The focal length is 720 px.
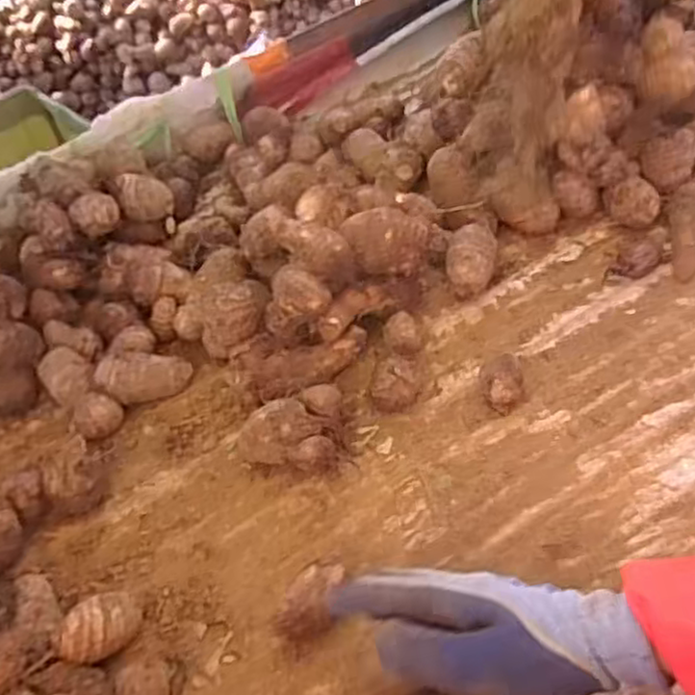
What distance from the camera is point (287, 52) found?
82.1 centimetres

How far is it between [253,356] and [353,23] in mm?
442

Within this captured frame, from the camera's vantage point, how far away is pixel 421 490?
0.550m

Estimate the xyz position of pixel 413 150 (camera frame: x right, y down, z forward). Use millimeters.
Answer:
(69, -198, 711)

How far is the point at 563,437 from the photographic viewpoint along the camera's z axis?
54.4 cm

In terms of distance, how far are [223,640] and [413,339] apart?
26.7 centimetres

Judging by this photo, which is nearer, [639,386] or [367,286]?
[639,386]

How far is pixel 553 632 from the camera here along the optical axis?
0.363 m

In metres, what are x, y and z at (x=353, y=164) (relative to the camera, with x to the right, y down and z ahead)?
(0.010, -0.192, 0.745)

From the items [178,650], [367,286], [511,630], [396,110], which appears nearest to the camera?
[511,630]

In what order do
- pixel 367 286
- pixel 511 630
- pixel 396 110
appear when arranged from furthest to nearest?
pixel 396 110, pixel 367 286, pixel 511 630

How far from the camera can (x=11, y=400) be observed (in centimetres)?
69.8

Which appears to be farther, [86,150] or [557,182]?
[86,150]

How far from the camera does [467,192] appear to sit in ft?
2.138

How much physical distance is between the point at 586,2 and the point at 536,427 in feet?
1.187

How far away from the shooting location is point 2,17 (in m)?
2.078

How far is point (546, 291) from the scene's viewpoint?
629 millimetres

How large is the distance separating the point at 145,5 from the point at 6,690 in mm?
2032

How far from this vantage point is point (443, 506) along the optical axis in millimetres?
537

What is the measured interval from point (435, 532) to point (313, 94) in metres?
0.554

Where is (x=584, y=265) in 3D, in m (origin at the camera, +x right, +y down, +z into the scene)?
(0.219, -0.076, 0.632)

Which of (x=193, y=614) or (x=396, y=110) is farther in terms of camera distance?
(x=396, y=110)

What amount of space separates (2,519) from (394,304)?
1.141 feet
